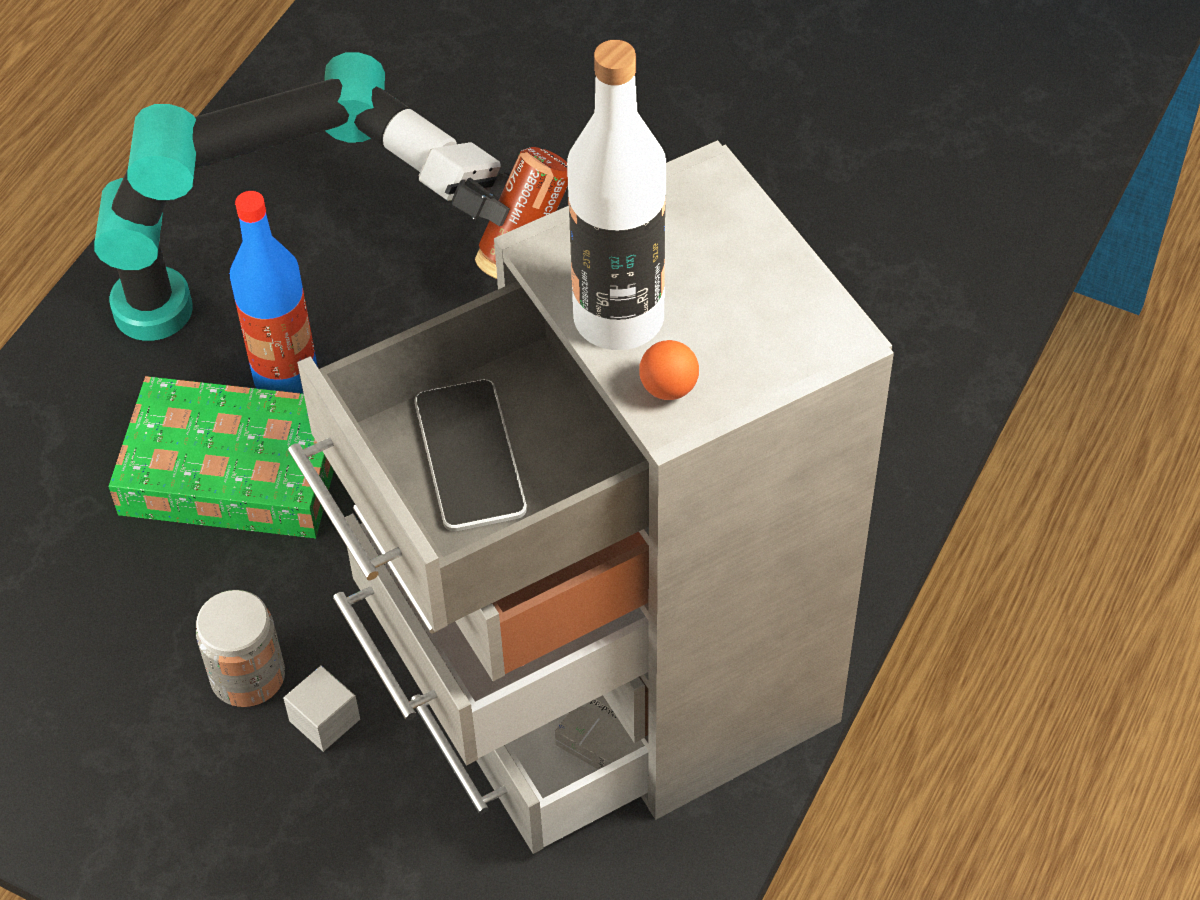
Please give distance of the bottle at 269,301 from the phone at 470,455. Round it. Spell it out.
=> sixty-two centimetres
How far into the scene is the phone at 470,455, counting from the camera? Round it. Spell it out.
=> one hundred ninety-seven centimetres
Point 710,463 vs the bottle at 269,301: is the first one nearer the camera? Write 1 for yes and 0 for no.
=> 1
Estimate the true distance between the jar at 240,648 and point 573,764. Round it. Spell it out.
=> thirty-six centimetres
